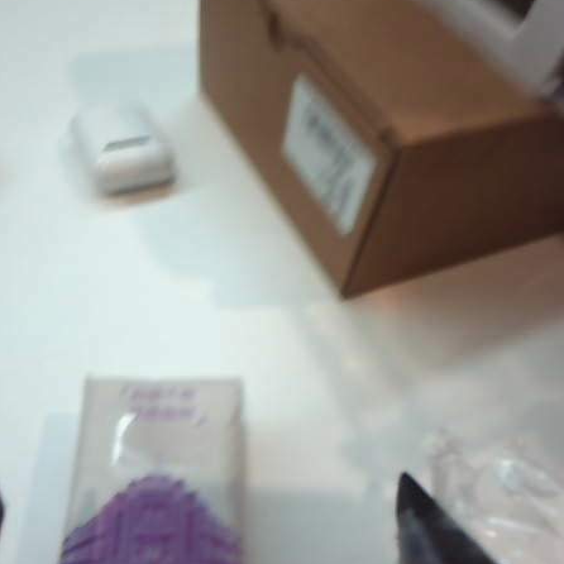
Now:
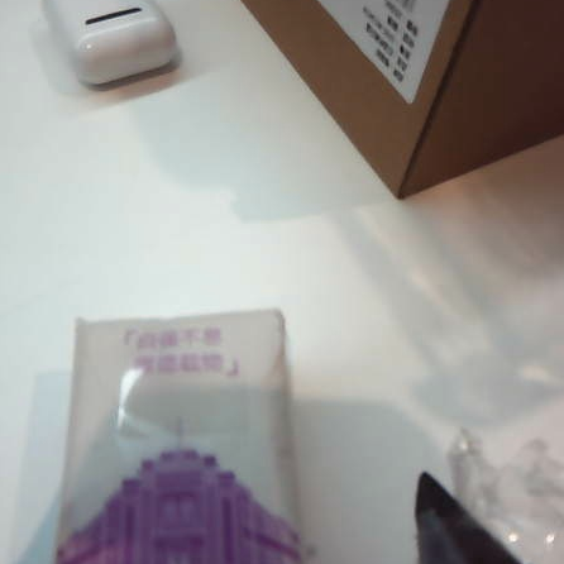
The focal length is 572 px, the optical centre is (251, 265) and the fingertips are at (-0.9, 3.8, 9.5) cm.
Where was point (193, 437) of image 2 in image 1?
[168, 466]
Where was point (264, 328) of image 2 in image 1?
[227, 391]
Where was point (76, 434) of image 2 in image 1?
[82, 458]
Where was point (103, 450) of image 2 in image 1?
[101, 471]
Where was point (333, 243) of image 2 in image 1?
[287, 330]
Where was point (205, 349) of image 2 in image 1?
[182, 404]
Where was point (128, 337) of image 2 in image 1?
[125, 390]
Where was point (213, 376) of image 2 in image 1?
[186, 423]
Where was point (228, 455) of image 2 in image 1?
[193, 480]
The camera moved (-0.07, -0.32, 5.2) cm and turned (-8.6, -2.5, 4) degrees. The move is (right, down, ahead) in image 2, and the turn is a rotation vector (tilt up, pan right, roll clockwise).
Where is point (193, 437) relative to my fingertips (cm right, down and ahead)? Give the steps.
In image 1: (168, 466)
Lens distortion: small
With the camera's turn undone = (168, 466) rotated by (8.6, 2.5, -4) degrees = (207, 377)
Shift in y = 377 - 437 = -60 px
Pixels from centre = 377 - 265 = 112 px
Depth = (focal length * move down - pixels from centre * move ahead) / shift = (572 * (-0.32) - 112 * 5.2) / (-60) = (-183.04 - 582.4) / (-60) = -765.44 / (-60) = 12.8 cm
Right of the camera = (x - centre x) * depth / focal length = (193 - 251) * 12.8 / 572 = -1.3 cm
Down from the camera = (y - centre y) * depth / focal length = (437 - 265) * 12.8 / 572 = 3.8 cm
From the fingertips = (right, down, depth) - fingertips = (-1.3, 3.8, 12.8) - (-0.9, 3.8, 9.5) = (-0.4, 0.0, 3.3) cm
Between the fingers? no
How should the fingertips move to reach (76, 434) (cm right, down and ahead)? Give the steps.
In image 1: (82, 458)
Lens distortion: small
With the camera's turn undone = (82, 458) rotated by (8.6, 2.5, -4) degrees = (125, 375)
Shift in y = 375 - 434 = -59 px
Pixels from centre = 375 - 265 = 110 px
Depth = (focal length * move down - pixels from centre * move ahead) / shift = (572 * (-0.32) - 110 * 5.2) / (-59) = (-183.04 - 572) / (-59) = -755.04 / (-59) = 12.8 cm
Right of the camera = (x - centre x) * depth / focal length = (76 - 251) * 12.8 / 572 = -3.9 cm
Down from the camera = (y - centre y) * depth / focal length = (434 - 265) * 12.8 / 572 = 3.8 cm
From the fingertips = (right, down, depth) - fingertips = (-3.9, 3.8, 12.8) - (-0.9, 3.8, 9.5) = (-3.0, 0.0, 3.3) cm
Between the fingers? no
